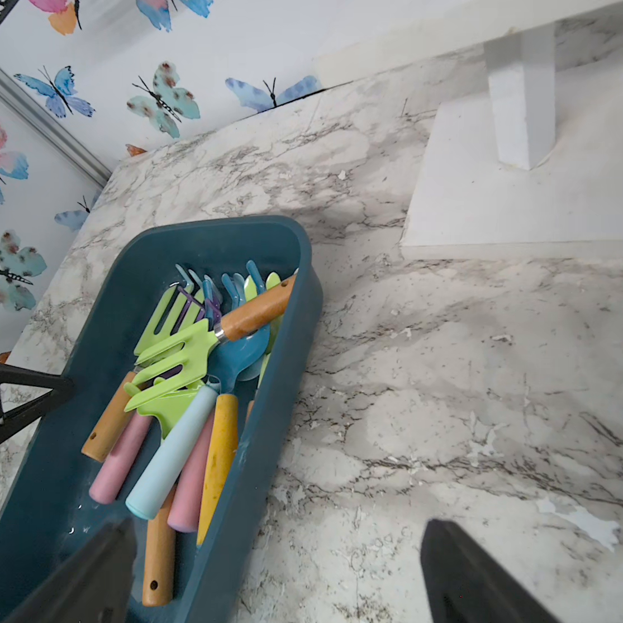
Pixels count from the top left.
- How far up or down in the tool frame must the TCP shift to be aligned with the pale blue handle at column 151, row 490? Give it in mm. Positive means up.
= -132
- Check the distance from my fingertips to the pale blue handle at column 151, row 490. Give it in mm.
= 208
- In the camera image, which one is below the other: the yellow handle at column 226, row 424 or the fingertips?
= the fingertips
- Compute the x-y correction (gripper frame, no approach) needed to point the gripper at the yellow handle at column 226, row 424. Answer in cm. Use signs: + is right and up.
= -3.2, -9.4
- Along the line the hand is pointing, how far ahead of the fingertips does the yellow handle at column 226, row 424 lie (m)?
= 0.159
